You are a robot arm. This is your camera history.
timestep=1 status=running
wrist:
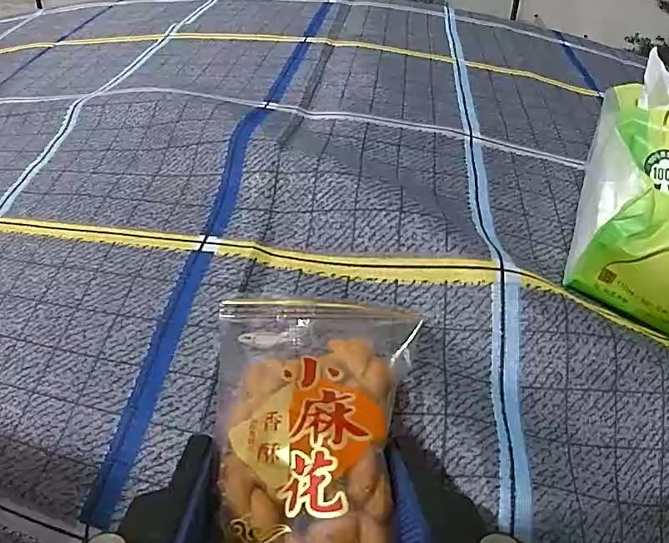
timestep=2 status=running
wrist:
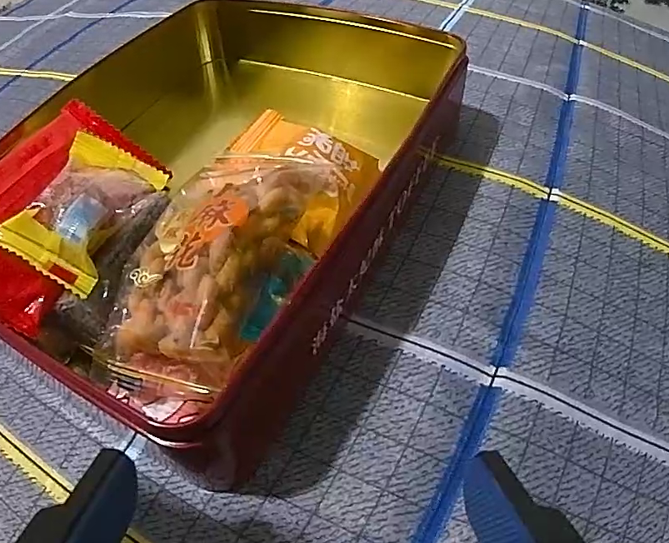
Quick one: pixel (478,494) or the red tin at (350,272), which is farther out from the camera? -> red tin at (350,272)
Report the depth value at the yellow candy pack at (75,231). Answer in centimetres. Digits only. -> 14.6
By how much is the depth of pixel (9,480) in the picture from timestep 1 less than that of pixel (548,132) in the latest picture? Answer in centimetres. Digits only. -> 15.9
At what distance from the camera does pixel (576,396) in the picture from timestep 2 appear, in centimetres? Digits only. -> 16.9
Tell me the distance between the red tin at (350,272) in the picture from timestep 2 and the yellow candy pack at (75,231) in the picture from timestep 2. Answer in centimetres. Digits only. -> 9.1
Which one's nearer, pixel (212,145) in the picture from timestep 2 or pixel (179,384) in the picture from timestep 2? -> pixel (179,384) in the picture from timestep 2
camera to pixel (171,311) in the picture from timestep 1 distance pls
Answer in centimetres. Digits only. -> 15.4
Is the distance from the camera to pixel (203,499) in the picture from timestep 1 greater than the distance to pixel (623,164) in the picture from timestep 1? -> no
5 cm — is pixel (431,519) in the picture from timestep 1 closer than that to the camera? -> no
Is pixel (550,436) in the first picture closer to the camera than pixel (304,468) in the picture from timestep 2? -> yes
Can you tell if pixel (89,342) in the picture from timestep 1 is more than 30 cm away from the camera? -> no
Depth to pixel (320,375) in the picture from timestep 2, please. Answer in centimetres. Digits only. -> 17.8
